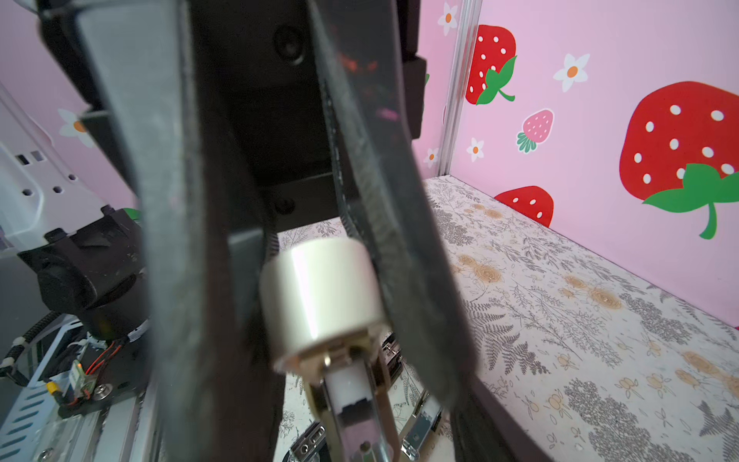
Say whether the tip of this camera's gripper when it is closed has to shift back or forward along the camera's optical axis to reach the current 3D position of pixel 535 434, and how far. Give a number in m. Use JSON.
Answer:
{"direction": "forward", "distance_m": 0.162}

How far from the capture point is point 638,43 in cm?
42.3

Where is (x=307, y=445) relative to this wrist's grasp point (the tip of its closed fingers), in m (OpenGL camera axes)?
(-0.047, -0.124, -0.123)

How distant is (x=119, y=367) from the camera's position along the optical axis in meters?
0.288

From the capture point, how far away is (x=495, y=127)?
685mm

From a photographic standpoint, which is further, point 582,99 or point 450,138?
point 450,138

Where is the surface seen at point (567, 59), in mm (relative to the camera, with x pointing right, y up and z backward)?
(404, 306, -514)

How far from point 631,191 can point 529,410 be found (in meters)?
0.434

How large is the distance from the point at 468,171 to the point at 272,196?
79.4 cm

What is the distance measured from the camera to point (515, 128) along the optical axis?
2.094 feet

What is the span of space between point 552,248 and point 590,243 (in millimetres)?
99

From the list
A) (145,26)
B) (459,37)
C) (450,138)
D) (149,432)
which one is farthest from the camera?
(450,138)

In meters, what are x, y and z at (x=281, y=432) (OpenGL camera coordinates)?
(-0.082, -0.191, -0.253)

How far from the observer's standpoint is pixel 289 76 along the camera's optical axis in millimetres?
73

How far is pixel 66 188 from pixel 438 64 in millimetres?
763

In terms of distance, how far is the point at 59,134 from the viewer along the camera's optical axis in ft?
1.482

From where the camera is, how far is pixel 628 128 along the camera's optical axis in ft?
1.493

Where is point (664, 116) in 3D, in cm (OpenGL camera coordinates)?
(48.0, 16.2, -41.4)

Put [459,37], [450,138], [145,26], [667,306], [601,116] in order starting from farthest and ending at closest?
[450,138], [459,37], [601,116], [667,306], [145,26]

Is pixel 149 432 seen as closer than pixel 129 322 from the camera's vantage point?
Yes

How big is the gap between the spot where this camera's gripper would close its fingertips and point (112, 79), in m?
0.098

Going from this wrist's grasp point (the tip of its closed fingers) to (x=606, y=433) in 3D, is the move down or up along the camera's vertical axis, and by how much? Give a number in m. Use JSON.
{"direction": "down", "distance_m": 0.145}

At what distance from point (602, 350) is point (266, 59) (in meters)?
0.466

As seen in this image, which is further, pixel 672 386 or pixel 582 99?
pixel 582 99

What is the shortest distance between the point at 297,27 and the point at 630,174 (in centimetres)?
63.3

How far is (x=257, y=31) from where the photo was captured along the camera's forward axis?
2.55 inches

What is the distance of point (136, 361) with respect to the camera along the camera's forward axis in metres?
0.296
